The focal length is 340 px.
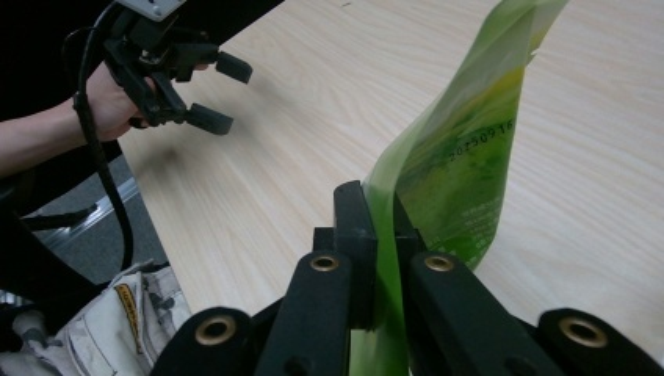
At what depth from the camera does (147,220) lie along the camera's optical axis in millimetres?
1216

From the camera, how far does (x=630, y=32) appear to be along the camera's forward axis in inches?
13.04

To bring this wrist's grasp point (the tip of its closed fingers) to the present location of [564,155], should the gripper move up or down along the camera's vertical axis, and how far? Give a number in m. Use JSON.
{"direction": "up", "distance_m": 0.033}

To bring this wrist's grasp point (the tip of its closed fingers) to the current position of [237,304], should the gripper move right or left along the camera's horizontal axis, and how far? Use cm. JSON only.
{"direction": "left", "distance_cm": 9.2}

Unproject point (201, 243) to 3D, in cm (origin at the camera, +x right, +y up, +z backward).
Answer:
(-13.1, -5.6, -34.3)

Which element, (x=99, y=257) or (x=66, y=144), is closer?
(x=66, y=144)

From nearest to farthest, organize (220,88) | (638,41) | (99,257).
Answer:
(638,41)
(220,88)
(99,257)

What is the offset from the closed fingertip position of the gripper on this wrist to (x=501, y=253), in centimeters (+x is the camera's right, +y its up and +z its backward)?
(12.2, -4.3, -14.7)

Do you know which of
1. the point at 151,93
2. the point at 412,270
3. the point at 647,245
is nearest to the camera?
the point at 412,270

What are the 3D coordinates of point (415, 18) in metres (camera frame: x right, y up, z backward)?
(0.108, 0.217, -0.433)

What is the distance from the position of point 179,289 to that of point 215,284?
0.060 meters

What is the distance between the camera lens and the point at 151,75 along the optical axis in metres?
0.313

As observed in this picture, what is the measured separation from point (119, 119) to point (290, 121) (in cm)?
17.5

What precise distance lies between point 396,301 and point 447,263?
0.044 feet

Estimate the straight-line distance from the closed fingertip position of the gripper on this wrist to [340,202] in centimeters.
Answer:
1.6

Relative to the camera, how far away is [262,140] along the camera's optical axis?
1.299 ft

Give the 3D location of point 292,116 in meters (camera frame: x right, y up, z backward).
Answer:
(-0.047, 0.084, -0.403)

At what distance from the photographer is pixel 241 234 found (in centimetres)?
33.6

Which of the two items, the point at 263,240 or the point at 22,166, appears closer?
the point at 263,240

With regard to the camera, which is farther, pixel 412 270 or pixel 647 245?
pixel 647 245

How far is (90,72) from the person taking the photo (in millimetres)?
324

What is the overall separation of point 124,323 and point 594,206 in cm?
42.2

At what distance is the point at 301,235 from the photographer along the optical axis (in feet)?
1.040

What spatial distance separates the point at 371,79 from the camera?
1.308ft

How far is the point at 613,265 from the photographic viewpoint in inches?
9.26

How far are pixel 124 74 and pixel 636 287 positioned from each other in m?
0.427

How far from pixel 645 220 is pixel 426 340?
27.3 centimetres
